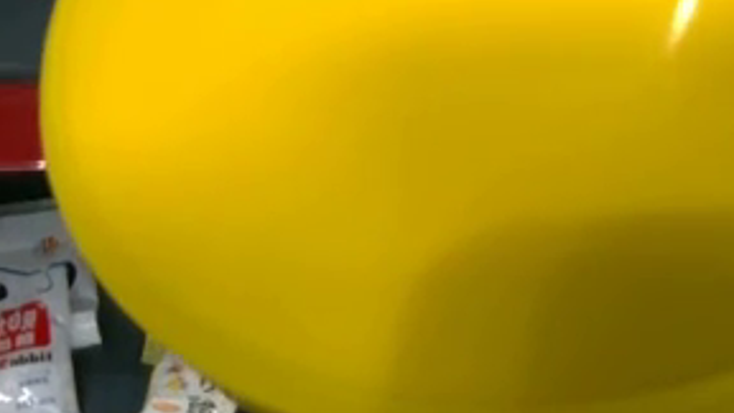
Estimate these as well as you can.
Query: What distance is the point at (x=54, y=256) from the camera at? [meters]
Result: 0.801
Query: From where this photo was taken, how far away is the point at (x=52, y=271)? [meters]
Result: 0.789
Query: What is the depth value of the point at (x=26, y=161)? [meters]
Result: 0.411
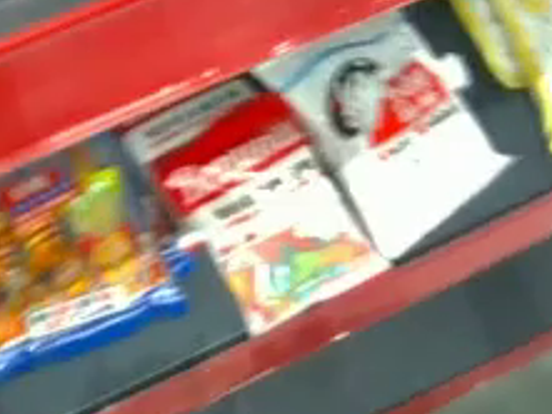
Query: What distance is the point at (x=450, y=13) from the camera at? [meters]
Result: 0.781
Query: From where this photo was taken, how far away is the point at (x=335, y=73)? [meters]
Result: 0.683
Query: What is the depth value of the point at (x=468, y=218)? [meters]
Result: 0.691
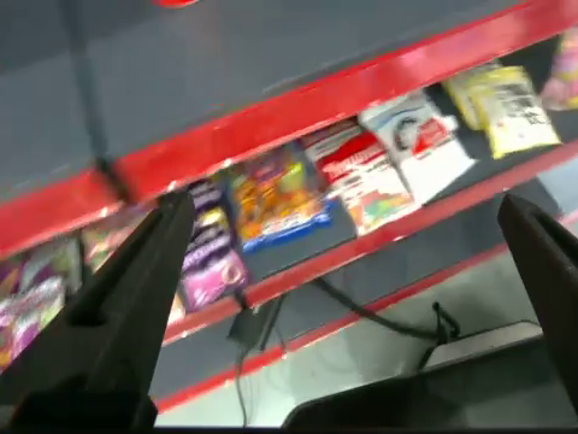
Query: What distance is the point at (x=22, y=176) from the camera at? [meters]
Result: 0.324
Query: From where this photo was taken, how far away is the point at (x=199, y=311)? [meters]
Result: 0.685
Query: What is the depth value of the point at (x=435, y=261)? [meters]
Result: 1.044
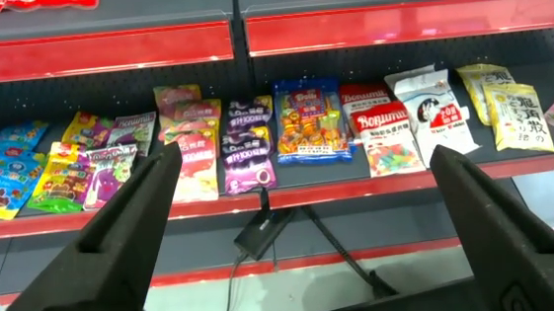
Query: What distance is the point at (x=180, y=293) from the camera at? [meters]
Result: 1.020
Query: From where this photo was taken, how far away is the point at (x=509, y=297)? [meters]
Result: 0.080
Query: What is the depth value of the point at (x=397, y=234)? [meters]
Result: 1.015
